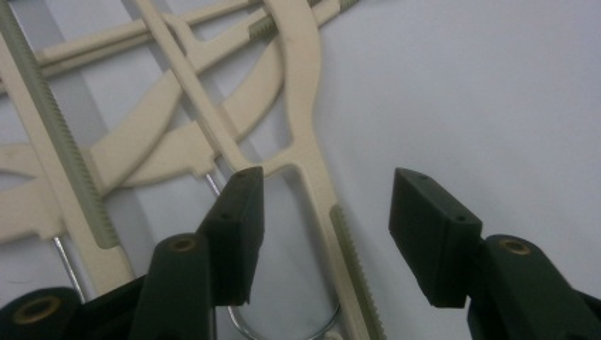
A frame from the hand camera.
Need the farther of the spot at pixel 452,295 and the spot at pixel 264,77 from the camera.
the spot at pixel 264,77
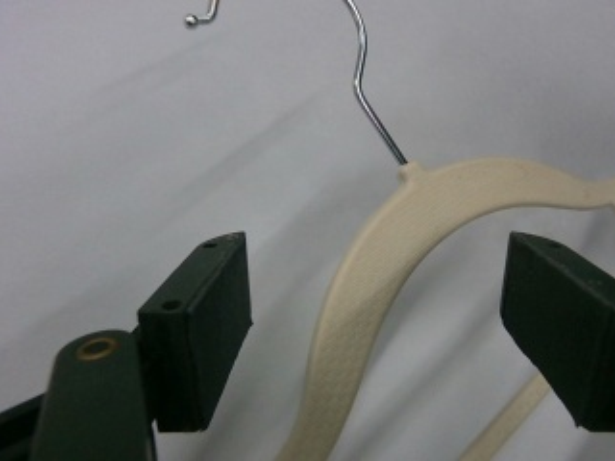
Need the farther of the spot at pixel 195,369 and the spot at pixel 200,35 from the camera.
the spot at pixel 200,35
